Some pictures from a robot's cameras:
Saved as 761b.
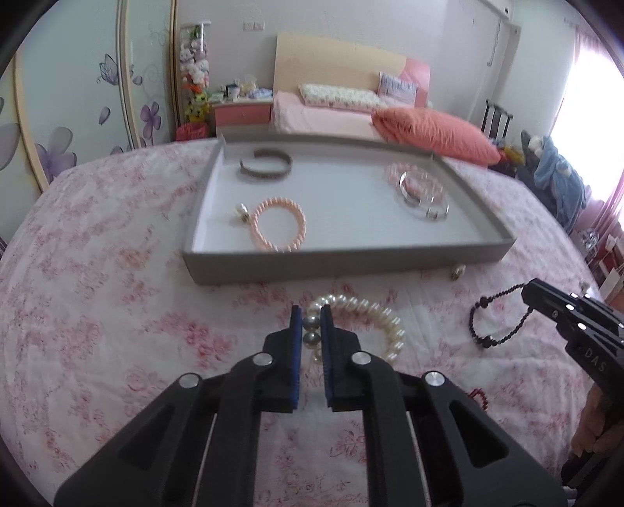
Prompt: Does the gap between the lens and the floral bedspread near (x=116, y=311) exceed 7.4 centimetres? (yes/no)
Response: yes

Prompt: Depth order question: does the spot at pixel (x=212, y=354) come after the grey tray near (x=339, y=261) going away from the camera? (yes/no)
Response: no

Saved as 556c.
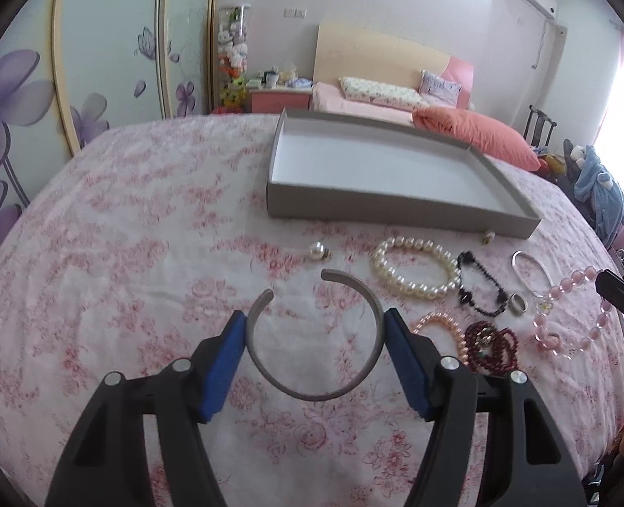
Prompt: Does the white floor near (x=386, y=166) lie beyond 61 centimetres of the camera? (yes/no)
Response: no

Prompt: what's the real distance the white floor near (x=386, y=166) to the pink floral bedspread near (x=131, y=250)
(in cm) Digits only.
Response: 29.8

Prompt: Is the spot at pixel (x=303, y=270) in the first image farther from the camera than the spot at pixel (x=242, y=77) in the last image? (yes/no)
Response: no

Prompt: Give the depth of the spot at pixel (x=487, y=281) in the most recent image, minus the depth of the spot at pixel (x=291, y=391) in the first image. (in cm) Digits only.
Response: 13.1

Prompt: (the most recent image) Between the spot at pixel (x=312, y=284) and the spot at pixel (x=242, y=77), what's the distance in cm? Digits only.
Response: 211.8

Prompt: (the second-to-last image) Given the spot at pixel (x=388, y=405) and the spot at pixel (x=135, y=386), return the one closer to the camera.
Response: spot at pixel (x=388, y=405)

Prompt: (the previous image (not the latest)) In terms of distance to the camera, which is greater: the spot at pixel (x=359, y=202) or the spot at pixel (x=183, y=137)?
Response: spot at pixel (x=183, y=137)

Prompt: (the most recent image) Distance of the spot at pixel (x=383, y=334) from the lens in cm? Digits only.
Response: 11.6

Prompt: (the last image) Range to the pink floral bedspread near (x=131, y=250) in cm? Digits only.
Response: 17.4

